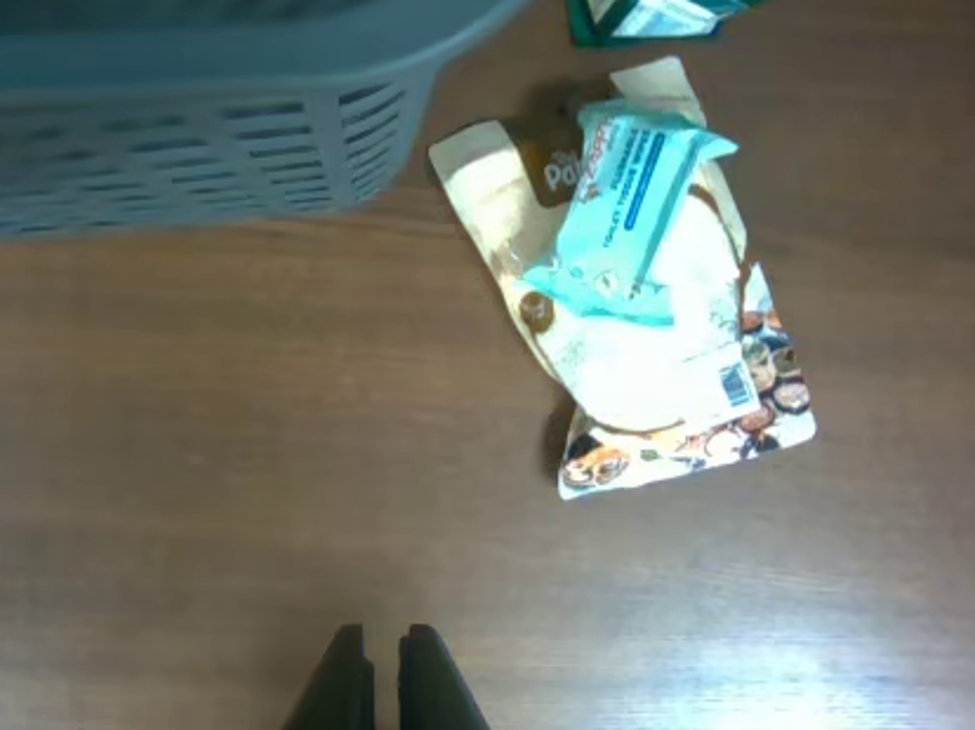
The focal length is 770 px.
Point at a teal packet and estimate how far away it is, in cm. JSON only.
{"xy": [646, 149], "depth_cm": 37.4}
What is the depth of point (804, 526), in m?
0.427
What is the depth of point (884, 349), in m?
0.432
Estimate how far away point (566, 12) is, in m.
0.445
